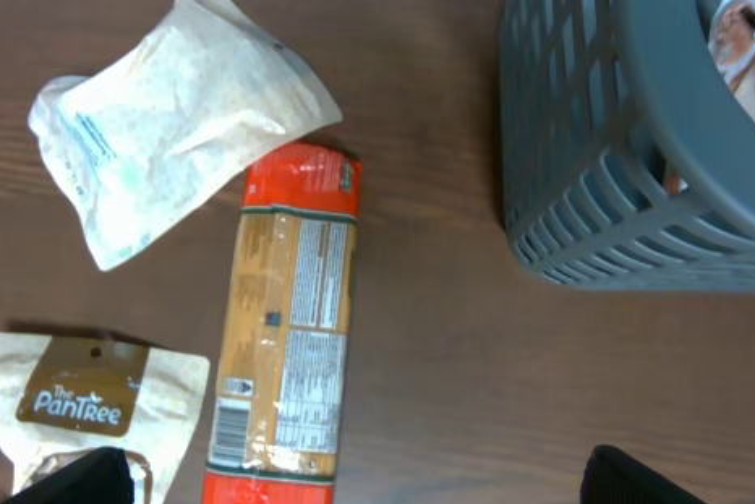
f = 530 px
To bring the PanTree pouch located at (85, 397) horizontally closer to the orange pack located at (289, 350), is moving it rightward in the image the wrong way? No.
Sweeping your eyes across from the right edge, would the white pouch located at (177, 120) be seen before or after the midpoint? After.
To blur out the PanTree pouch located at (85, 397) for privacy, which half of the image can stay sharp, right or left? Right.
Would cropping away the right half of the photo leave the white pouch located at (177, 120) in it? Yes.
